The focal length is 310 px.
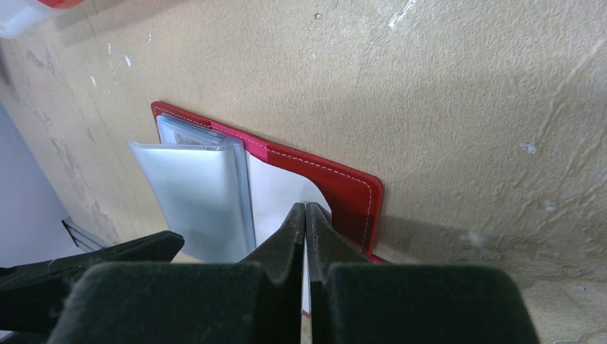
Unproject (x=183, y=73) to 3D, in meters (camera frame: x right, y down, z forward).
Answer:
(-0.069, -0.057, 0.170)

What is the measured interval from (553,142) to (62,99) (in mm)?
394

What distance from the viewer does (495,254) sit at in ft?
0.36

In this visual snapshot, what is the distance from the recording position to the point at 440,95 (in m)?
0.10

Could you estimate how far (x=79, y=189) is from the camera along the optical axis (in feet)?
1.44

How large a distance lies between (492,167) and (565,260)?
3.7 cm

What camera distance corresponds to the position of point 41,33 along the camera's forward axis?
268 millimetres

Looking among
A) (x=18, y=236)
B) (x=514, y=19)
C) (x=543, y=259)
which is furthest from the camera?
(x=18, y=236)

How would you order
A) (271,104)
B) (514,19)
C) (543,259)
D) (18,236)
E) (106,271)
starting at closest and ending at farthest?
(106,271) < (514,19) < (543,259) < (271,104) < (18,236)

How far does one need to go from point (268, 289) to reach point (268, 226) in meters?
0.14

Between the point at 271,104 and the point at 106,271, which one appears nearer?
the point at 106,271

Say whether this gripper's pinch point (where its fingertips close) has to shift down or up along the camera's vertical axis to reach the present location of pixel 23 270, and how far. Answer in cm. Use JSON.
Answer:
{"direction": "down", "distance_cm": 3.1}

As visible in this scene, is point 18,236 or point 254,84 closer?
point 254,84

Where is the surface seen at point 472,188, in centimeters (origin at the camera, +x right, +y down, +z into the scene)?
(5.4, 0.4, 10.3)

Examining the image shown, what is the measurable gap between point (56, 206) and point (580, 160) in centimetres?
77.9

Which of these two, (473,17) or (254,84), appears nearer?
(473,17)

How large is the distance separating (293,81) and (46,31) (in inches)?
10.38

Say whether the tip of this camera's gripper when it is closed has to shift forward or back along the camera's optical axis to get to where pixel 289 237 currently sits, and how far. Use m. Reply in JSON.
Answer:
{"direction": "back", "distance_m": 0.051}

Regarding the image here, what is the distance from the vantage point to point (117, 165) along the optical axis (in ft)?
0.98

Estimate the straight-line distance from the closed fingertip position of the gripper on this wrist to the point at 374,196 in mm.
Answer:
37

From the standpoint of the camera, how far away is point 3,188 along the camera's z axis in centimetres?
54.5

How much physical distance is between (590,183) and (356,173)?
72 millimetres

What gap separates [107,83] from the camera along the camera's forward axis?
233 mm

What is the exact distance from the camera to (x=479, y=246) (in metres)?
0.11

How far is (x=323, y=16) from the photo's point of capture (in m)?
0.11

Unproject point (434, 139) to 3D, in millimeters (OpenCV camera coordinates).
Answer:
(42, -13, 103)

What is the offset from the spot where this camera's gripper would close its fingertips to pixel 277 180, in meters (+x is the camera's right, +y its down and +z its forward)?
(-0.014, -0.014, 0.007)
